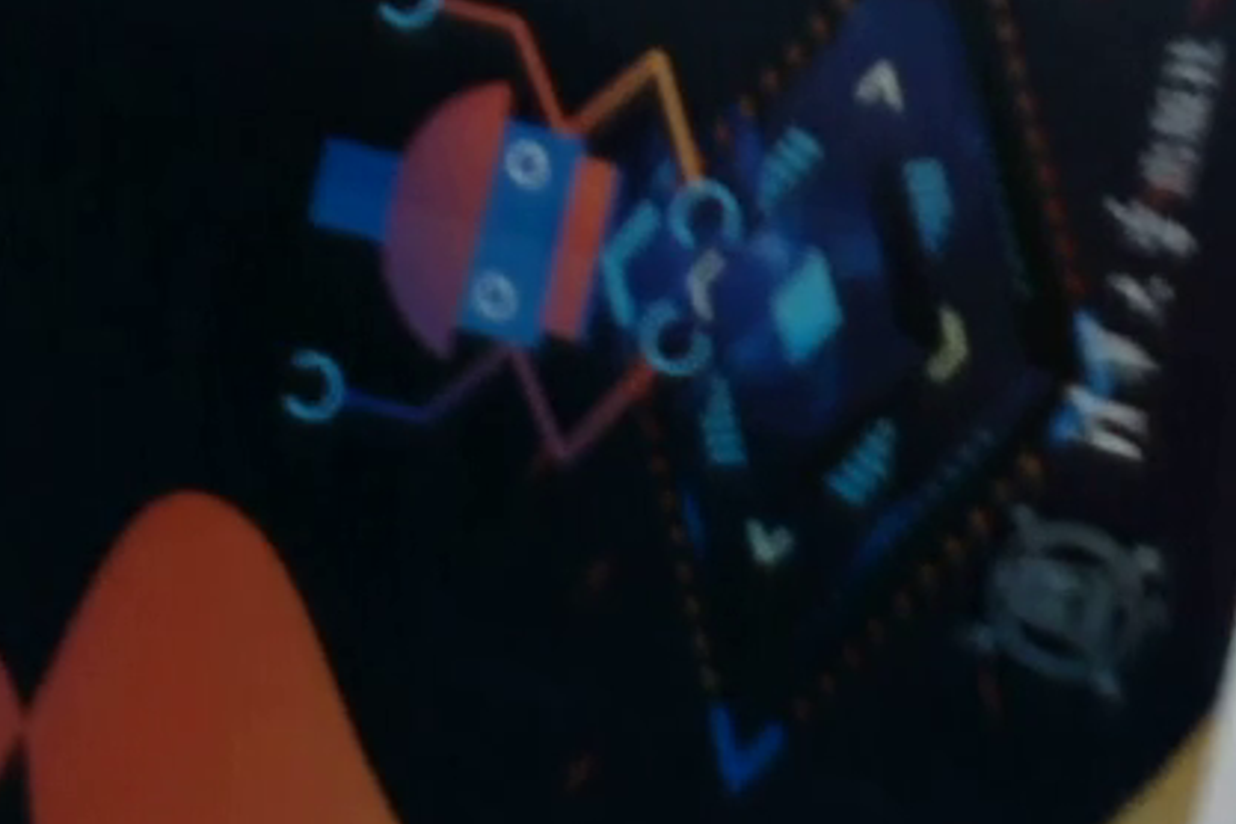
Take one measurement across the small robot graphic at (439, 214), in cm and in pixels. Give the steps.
Actual size ≈ 3.0 cm
Edges: (316, 179), (616, 264)
Apparent size = √((616 - 316)² + (264 - 179)²) = 312 px
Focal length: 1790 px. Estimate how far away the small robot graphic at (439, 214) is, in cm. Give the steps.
Depth = focal length × actual size / apparent size = 1790 × 3.0 / 312 = 17.2 cm
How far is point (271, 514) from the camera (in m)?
0.17
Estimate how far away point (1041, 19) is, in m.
0.16
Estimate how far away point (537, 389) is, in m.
0.17
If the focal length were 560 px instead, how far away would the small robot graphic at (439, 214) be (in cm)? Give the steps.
Depth = focal length × actual size / apparent size = 560 × 3.0 / 312 = 5.4 cm
